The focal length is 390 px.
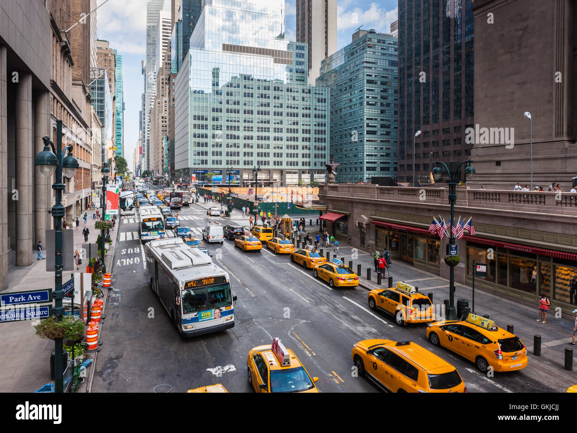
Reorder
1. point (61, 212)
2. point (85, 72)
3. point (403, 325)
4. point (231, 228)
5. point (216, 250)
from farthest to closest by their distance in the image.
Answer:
point (85, 72) > point (231, 228) > point (216, 250) > point (403, 325) > point (61, 212)

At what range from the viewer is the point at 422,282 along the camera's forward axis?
2582cm

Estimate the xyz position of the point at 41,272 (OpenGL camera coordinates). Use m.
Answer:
(-16.80, -3.83, -26.37)

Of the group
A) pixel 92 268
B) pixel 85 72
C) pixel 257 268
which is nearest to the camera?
pixel 92 268

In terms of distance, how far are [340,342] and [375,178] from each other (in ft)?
143

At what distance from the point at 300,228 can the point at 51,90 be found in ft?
99.9

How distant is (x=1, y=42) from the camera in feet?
71.8

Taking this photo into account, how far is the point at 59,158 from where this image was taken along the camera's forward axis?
1119 centimetres

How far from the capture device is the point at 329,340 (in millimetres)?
16114

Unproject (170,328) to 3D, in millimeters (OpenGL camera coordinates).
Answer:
(-5258, -4987, -17281)

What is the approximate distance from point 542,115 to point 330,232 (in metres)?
22.7

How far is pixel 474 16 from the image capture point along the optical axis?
124ft

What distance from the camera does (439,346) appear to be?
15861 millimetres

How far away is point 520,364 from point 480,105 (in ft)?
96.1

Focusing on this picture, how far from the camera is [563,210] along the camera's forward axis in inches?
761

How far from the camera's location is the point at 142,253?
116 feet

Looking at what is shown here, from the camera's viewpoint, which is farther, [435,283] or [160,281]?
[435,283]

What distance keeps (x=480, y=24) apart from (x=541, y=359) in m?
33.3

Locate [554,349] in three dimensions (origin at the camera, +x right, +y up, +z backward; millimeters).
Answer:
(10665, -5342, -15601)

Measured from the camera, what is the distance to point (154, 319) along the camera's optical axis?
18.5 meters

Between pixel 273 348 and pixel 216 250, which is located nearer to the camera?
pixel 273 348

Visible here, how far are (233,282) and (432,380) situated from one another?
1611 cm
